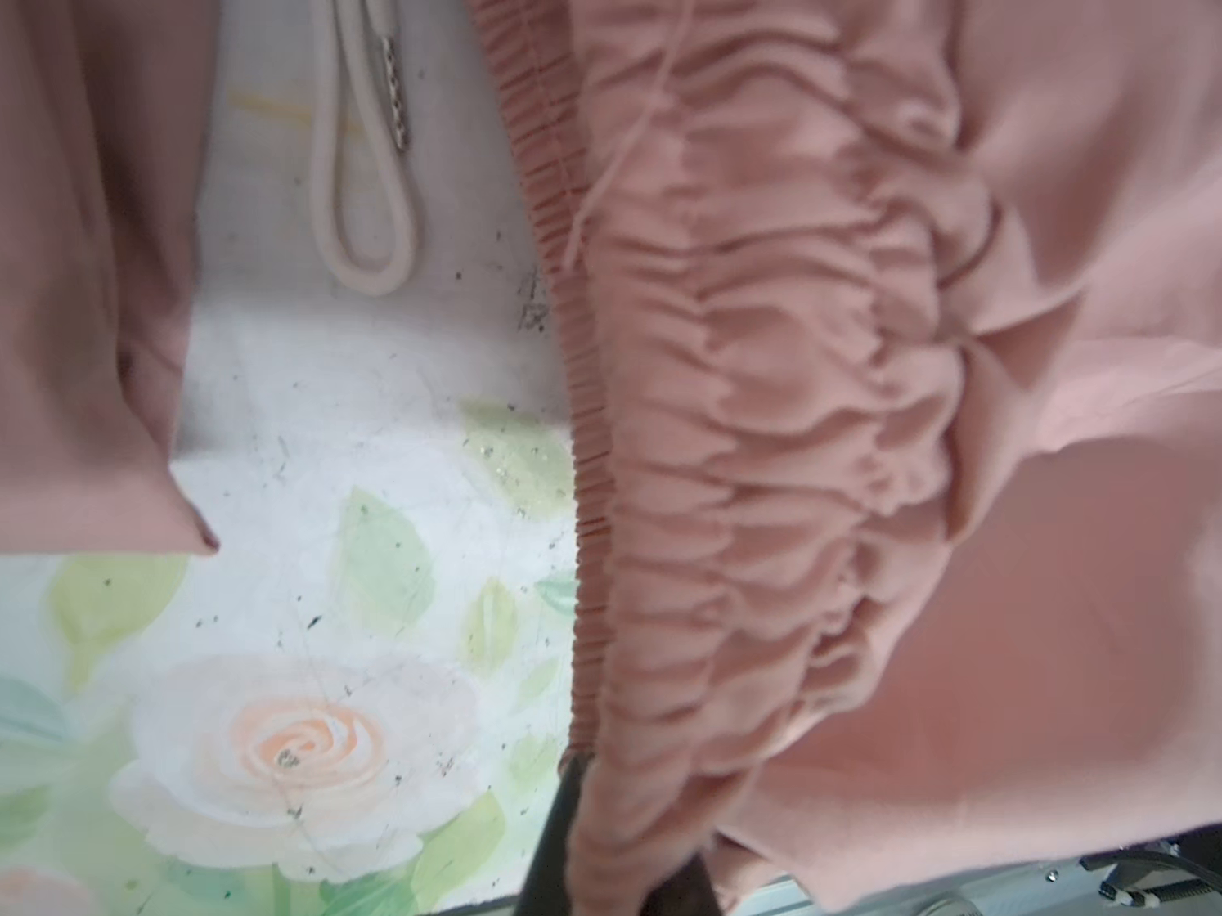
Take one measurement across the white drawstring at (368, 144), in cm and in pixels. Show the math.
Physical size ≈ 2.1 cm
Opposite edges: (311, 151), (406, 141)
Size in pixels = √((406 - 311)² + (151 - 141)²) = 96 px
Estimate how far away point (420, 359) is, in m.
0.147
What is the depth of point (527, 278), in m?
0.147
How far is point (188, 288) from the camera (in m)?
0.125
